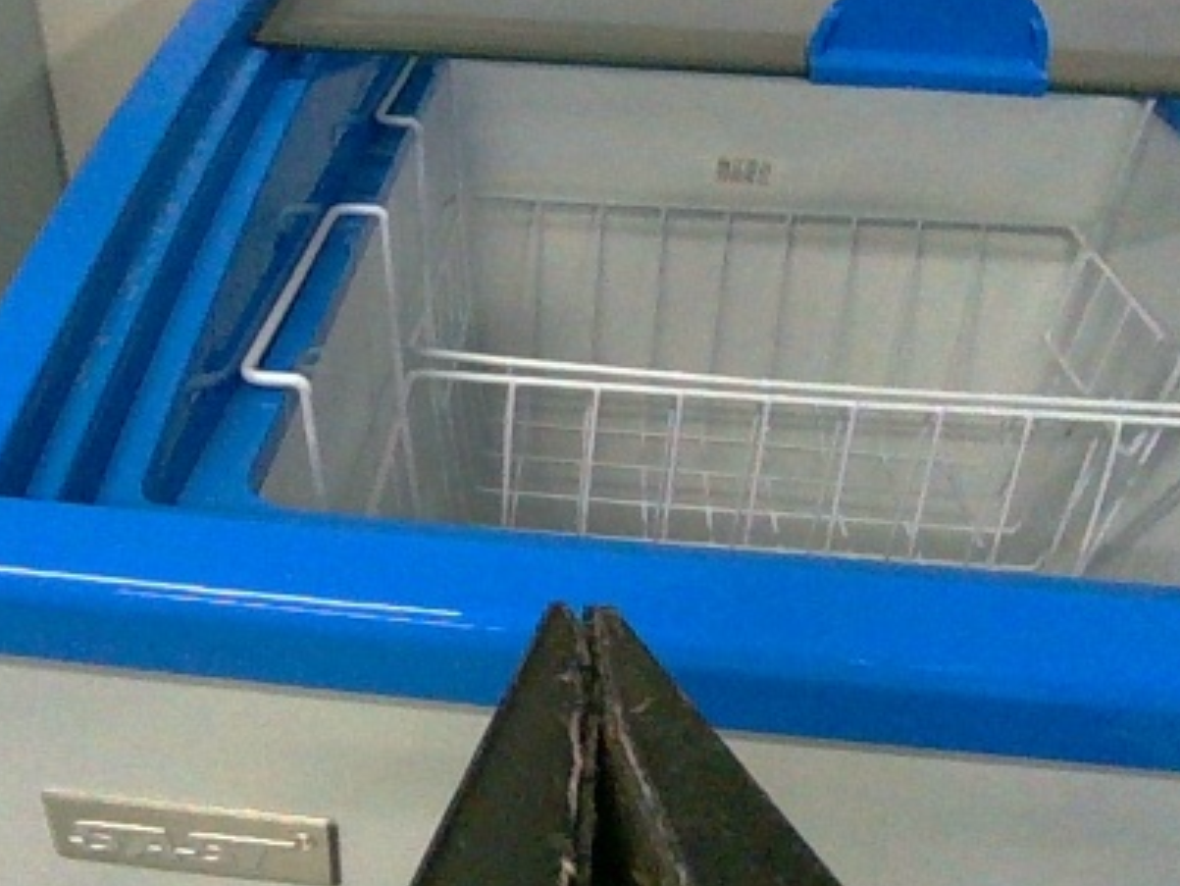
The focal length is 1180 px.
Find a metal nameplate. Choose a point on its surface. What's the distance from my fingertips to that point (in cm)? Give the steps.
Where the fingertips would meet: at (572, 648), depth ≈ 10.2 cm
Metal nameplate: at (266, 846), depth ≈ 27.5 cm
Forward = object depth − fingertip depth = 27.5 − 10.2 = 17.3 cm
Right of the fingertips ≈ -5.7 cm
Down from the fingertips ≈ 8.3 cm
Distance = √(forward² + right² + down²) = √(17.3² + (-5.7)² + 8.3²) = 20.0 cm
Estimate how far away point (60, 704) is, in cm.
25.8
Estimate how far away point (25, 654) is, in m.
0.248
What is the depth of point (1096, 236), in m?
0.697
